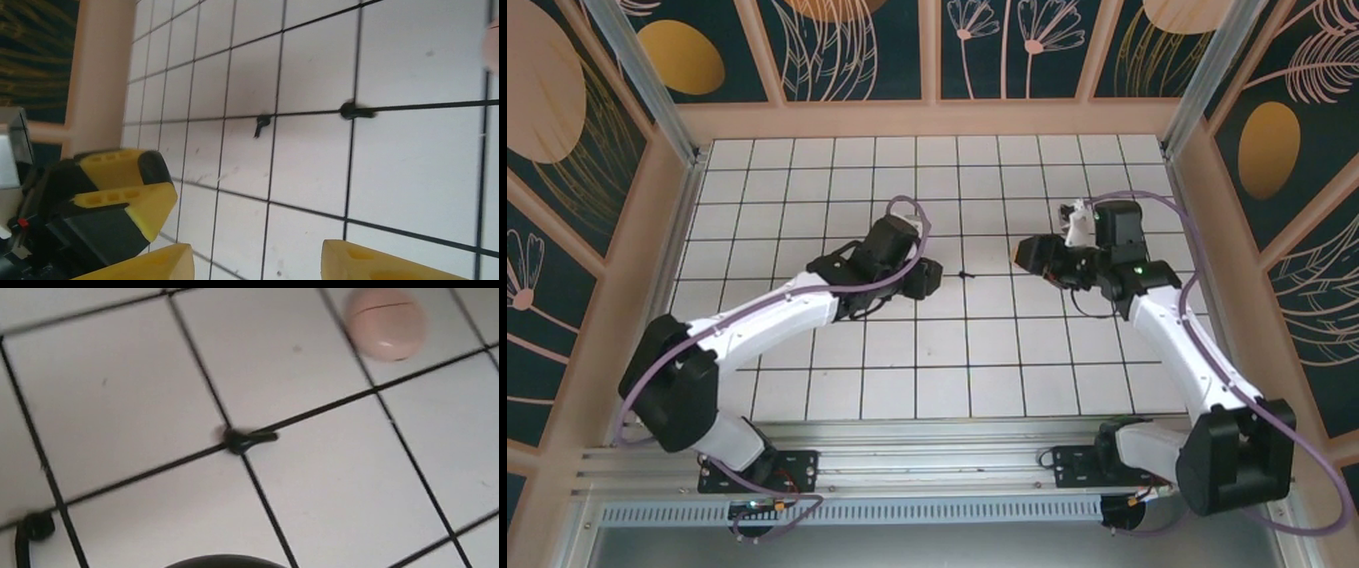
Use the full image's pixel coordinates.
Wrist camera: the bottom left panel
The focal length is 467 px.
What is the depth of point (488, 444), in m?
0.30
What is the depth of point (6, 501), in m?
0.23
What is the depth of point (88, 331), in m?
0.26
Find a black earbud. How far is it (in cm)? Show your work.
Location: (26, 541)
Opposite edges: (16, 563), (44, 510)
Apparent span = √((44 − 16)² + (563 − 510)²) = 60 px
Real span ≈ 2.8 cm
Distance = focal length × real span / apparent span = 467 × 2.8 / 60 = 21.8 cm
